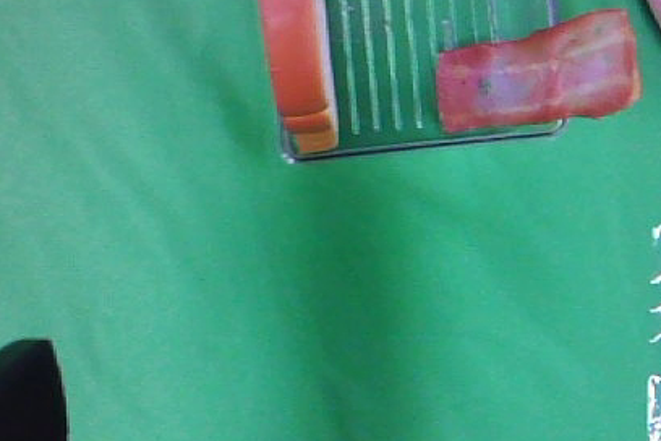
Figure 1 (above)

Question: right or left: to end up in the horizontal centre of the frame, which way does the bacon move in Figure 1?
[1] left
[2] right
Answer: [1] left

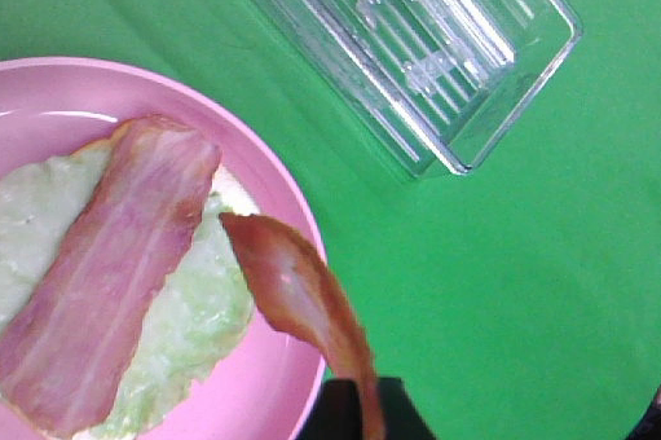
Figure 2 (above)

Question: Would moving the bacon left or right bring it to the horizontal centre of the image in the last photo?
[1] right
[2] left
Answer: [1] right

